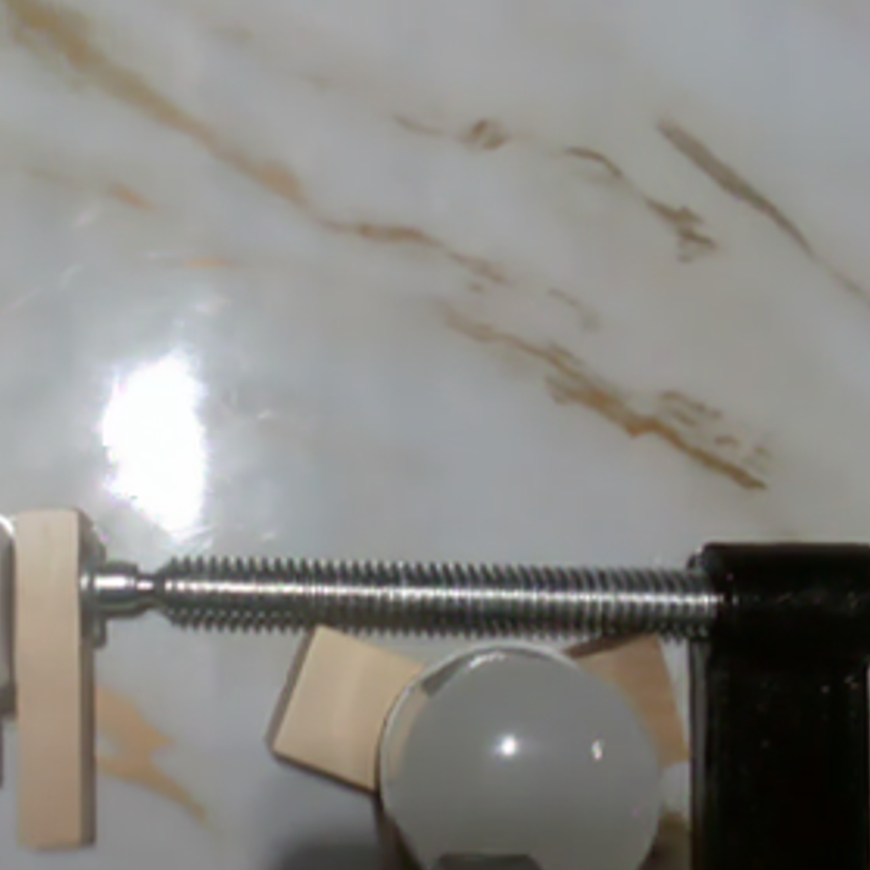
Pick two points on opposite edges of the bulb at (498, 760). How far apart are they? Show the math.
Real span: about 5.3 cm
Edge pixels: (384, 734), (660, 798)
Span in pixels = sqrt((660 - 384)^2 + (798 - 734)^2) = 283 px
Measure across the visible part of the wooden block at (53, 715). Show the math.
Real span: about 7.6 cm
Edge pixels: (53, 512), (53, 849)
Span in pixels = 849 - 512 = 337 px
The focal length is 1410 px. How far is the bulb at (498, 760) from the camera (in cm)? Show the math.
Distance = focal length * real span / span in pixels = 1410 * 5.3 / 283 = 26.4 cm
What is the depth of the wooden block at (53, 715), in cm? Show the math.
Distance = focal length * real span / span in pixels = 1410 * 7.6 / 337 = 31.8 cm
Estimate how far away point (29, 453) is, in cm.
34.2
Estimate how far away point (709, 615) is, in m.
0.325
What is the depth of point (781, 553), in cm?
32.7
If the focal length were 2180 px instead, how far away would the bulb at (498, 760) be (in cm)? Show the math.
Distance = focal length * real span / span in pixels = 2180 * 5.3 / 283 = 40.8 cm
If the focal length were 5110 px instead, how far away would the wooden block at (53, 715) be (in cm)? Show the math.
Distance = focal length * real span / span in pixels = 5110 * 7.6 / 337 = 115.2 cm
